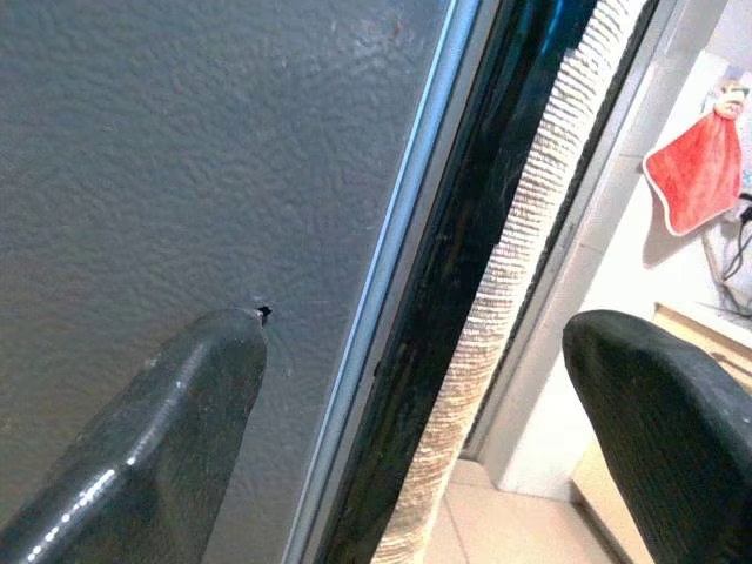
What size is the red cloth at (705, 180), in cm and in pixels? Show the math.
True span ≈ 19.0 cm
Opposite edges: (679, 136), (724, 212)
Span in the image = √((724 - 679)² + (212 - 136)²) = 88 px
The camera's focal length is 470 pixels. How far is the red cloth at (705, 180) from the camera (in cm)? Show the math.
Depth = focal length × true span / span in the image = 470 × 19.0 / 88 = 101.5 cm
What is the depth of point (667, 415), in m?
0.068
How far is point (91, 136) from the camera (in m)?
0.092
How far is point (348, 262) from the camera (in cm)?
10.8
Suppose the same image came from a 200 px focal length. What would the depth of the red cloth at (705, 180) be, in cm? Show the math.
Depth = focal length × true span / span in the image = 200 × 19.0 / 88 = 43.2 cm
